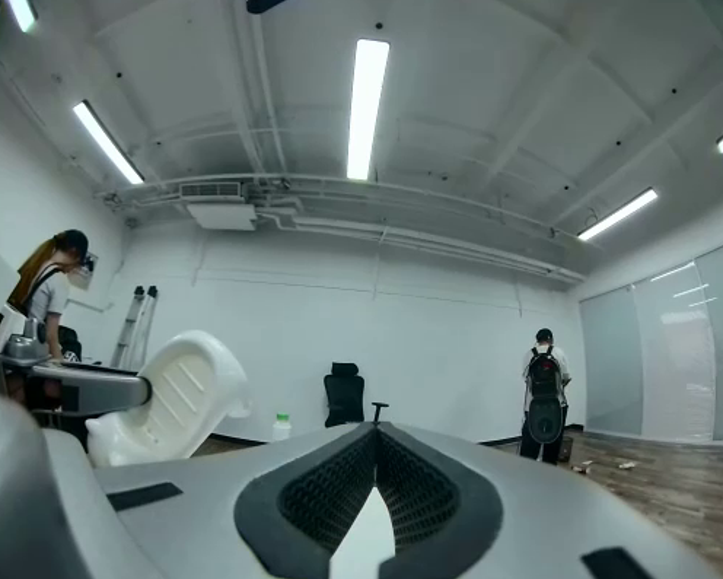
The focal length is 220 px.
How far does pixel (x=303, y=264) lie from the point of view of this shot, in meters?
3.07 metres
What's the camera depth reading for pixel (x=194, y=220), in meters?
3.13 metres
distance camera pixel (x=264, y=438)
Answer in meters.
2.29 metres
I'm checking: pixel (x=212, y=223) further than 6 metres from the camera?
No
